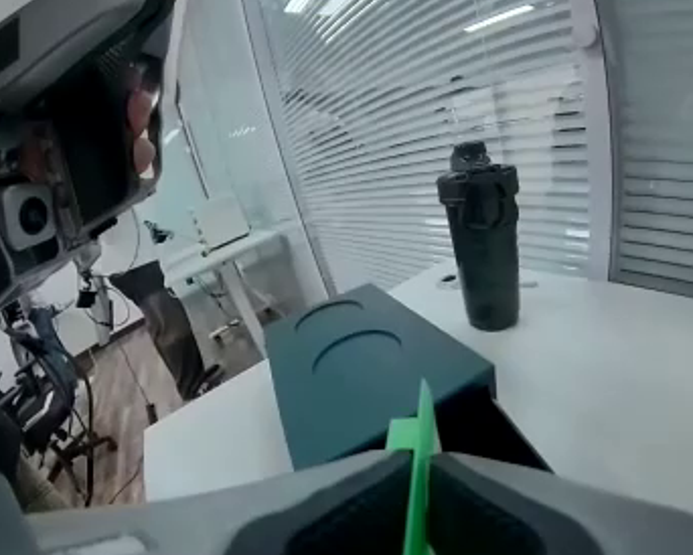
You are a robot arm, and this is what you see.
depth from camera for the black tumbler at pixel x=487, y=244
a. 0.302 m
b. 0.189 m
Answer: a
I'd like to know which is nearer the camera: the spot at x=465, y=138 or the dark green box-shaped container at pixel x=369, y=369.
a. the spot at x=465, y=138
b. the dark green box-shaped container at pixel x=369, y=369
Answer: b
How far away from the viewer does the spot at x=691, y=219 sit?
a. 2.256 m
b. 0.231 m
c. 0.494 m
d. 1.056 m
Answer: b
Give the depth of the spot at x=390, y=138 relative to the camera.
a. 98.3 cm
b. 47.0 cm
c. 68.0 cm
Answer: c
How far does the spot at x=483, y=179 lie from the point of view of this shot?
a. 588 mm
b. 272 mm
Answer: b
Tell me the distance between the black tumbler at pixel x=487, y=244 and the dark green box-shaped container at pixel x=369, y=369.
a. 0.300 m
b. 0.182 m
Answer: b
